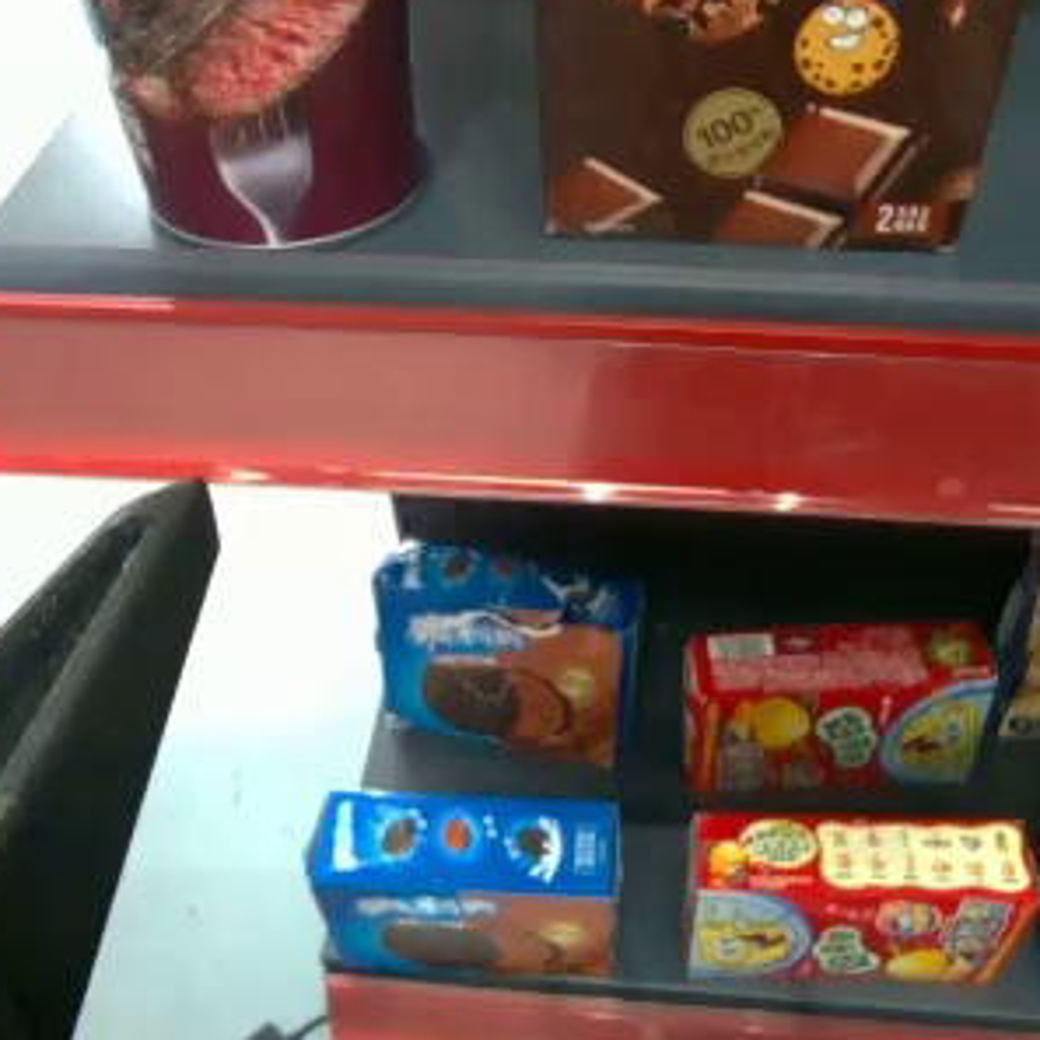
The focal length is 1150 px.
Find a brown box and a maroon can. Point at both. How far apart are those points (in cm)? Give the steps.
Brown box: pixel (772, 78), depth ≈ 21.1 cm
Maroon can: pixel (260, 36), depth ≈ 21.4 cm
Gap across the image ≈ 9.6 cm
Depth gap = 21.4 − 21.1 = 0.3 cm
Total distance = √(gap across the image² + depth gap²) = √(9.6² + 0.3²) = 9.6 cm
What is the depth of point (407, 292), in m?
0.24
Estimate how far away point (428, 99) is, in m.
0.28
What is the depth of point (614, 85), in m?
0.22
